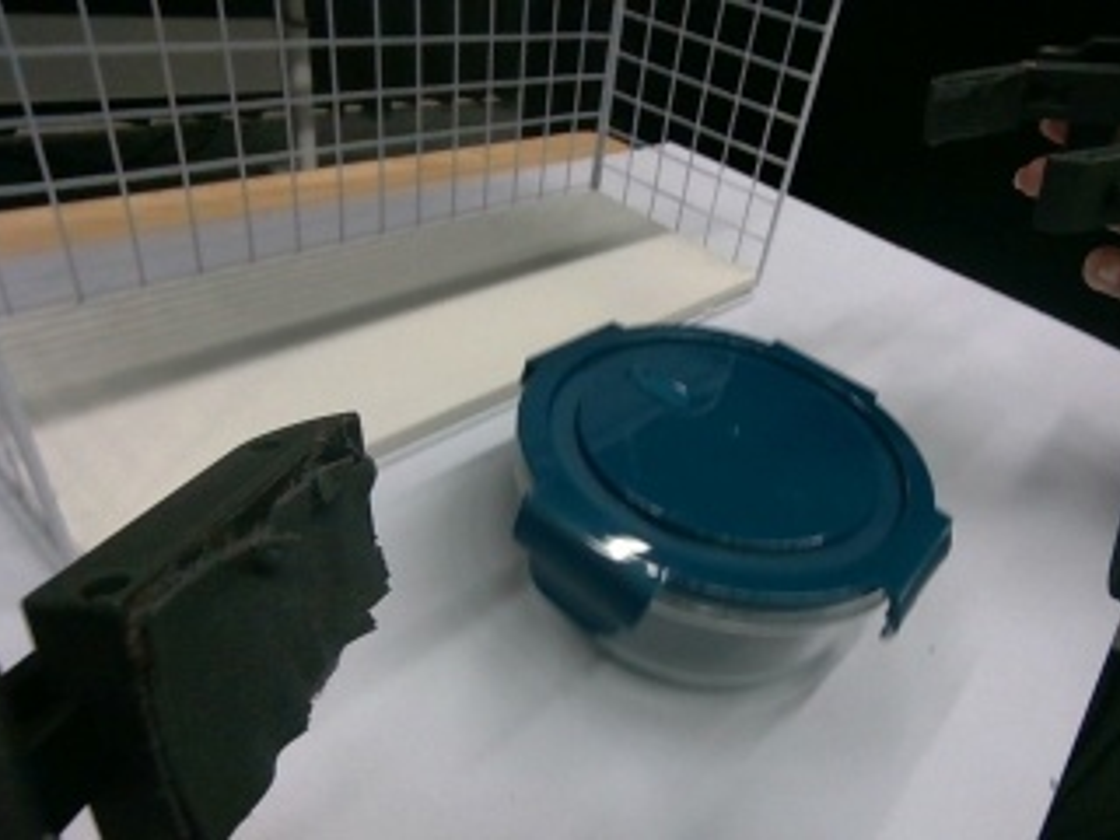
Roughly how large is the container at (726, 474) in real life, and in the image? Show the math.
Real size ≈ 13.9 cm
Edge pixels: (519, 507), (936, 507)
Size in pixels = 936 - 519 = 417 px
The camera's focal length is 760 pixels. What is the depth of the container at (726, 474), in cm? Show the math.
Depth = focal length · real size / size in pixels = 760 · 13.9 / 417 = 25.3 cm
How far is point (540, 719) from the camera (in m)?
0.242
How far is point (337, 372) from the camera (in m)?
0.338
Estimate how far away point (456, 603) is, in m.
0.271
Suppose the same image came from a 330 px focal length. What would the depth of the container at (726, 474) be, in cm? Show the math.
Depth = focal length · real size / size in pixels = 330 · 13.9 / 417 = 11.0 cm
